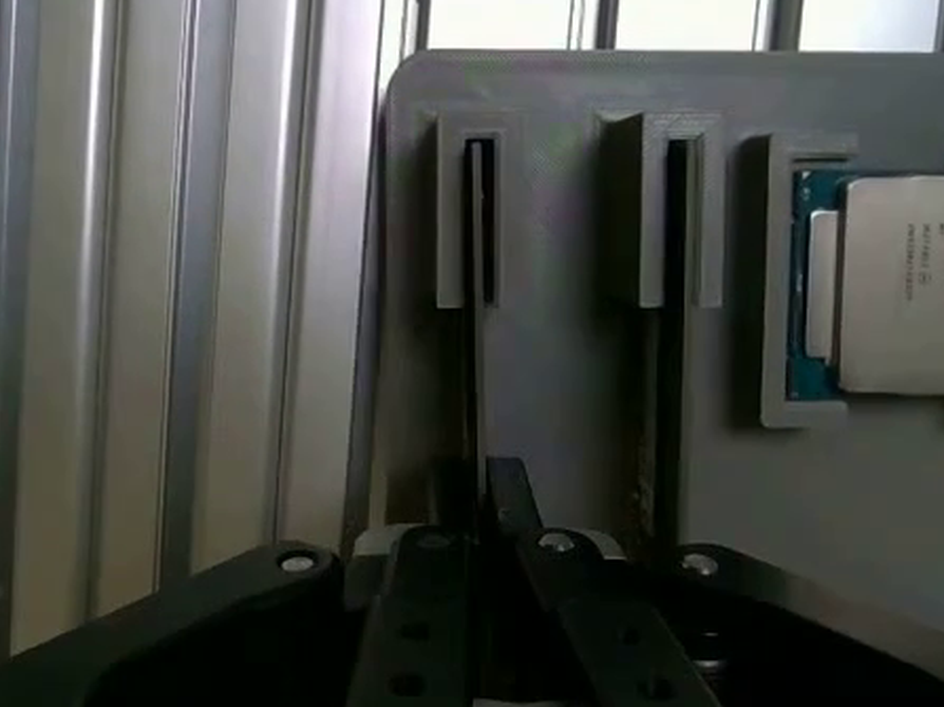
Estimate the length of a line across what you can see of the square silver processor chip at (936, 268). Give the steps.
Actual span ≈ 4.1 cm
Edge pixels: (933, 393), (939, 177)
Span in pixels = √((939 − 933)² + (393 − 177)²) = 216 px
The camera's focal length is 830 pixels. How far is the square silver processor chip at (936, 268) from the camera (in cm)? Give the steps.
Depth = focal length × actual span / span in pixels = 830 × 4.1 / 216 = 15.8 cm
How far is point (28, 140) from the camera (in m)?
0.17
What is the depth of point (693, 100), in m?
0.17
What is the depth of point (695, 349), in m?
0.17
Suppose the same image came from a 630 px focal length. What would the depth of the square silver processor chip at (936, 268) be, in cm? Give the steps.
Depth = focal length × actual span / span in pixels = 630 × 4.1 / 216 = 12.0 cm
